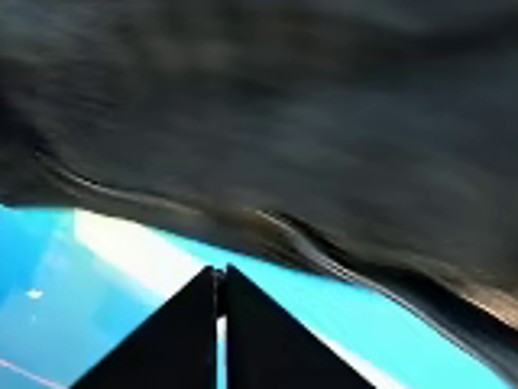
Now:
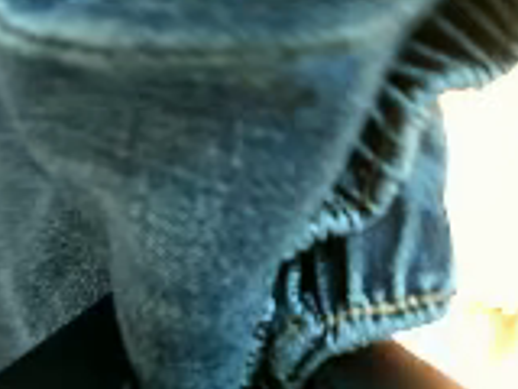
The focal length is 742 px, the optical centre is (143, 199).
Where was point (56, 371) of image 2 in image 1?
on the gripper
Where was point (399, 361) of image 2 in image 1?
on the gripper
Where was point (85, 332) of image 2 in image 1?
on the gripper
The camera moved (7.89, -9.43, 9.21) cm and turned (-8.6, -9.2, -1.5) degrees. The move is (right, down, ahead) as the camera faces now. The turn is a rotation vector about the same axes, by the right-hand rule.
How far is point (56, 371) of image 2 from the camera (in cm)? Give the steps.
Match in image 1: it moves with the camera, so can't triangulate
Depth: about 11.3 cm
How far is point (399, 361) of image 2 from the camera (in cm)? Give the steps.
Match in image 1: it moves with the camera, so can't triangulate
Depth: about 11.7 cm
